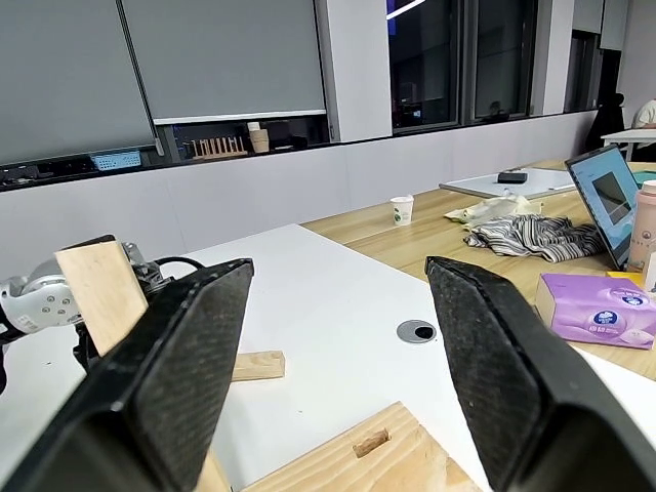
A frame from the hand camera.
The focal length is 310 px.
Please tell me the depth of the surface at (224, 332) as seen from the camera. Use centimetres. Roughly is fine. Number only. 8
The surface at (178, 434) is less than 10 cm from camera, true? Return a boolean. True
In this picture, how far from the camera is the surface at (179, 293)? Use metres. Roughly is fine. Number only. 0.07
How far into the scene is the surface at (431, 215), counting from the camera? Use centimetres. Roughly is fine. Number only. 111
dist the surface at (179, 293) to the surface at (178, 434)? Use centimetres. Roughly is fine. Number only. 3
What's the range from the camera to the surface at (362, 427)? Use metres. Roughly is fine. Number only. 0.29
